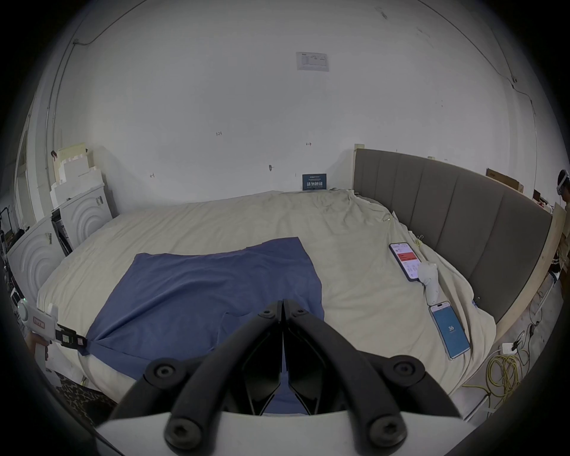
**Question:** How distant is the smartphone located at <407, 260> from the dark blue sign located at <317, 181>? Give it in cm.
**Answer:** 88.8

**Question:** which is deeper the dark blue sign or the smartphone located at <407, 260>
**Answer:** dark blue sign

